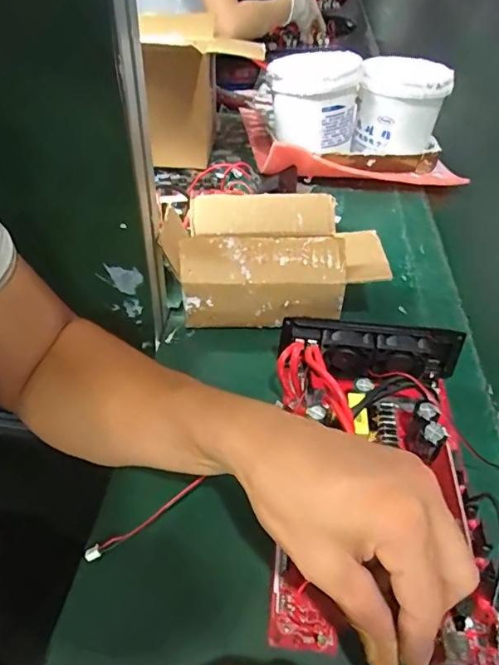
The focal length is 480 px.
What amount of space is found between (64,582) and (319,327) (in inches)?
13.65

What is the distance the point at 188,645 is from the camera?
272 millimetres

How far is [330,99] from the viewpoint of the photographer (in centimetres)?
59.6

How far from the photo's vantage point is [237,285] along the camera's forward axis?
411 mm

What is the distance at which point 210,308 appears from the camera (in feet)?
1.40

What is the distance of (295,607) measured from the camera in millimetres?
272

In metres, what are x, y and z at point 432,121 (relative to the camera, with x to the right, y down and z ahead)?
(0.244, -0.281, 0.631)

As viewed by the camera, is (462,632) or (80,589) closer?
(462,632)

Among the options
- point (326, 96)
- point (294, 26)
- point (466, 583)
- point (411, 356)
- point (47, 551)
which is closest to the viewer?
point (466, 583)

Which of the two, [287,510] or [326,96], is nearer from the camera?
[287,510]

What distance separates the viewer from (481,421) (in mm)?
379

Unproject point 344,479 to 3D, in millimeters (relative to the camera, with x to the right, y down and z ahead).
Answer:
(42, 66, 211)

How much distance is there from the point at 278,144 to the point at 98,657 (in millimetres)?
557

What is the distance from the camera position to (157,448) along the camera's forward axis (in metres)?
0.29

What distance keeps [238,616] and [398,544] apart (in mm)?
140

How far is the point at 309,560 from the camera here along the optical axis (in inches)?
8.45

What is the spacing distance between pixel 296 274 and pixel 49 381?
0.21 meters

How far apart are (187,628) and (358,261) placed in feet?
1.01

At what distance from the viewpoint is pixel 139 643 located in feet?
0.89

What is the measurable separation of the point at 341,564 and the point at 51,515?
0.38 meters

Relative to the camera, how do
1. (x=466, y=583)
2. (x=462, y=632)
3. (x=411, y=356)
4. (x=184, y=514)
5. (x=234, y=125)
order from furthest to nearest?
(x=234, y=125), (x=411, y=356), (x=184, y=514), (x=462, y=632), (x=466, y=583)

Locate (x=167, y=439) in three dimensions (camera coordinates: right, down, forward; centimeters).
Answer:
(-4.8, 6.2, 27.8)
